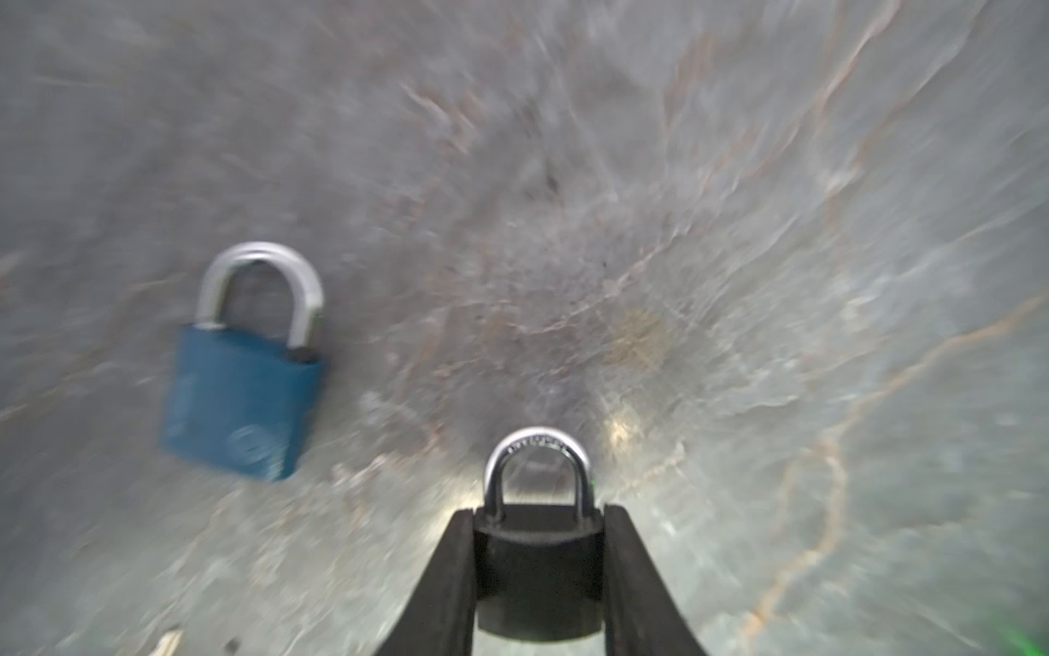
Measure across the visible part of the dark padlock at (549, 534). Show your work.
Actual size ≈ 2.9 cm
Edges: (475, 534), (602, 534)
Size in the image = 602 - 475 = 127 px
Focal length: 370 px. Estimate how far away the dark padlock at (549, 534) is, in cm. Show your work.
Distance = focal length * actual size / size in the image = 370 * 2.9 / 127 = 8.4 cm
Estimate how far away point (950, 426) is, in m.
0.12
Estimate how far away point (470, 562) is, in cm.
7.9
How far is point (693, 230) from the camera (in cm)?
11.1
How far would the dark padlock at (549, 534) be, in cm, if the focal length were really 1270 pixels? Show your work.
Distance = focal length * actual size / size in the image = 1270 * 2.9 / 127 = 29.0 cm
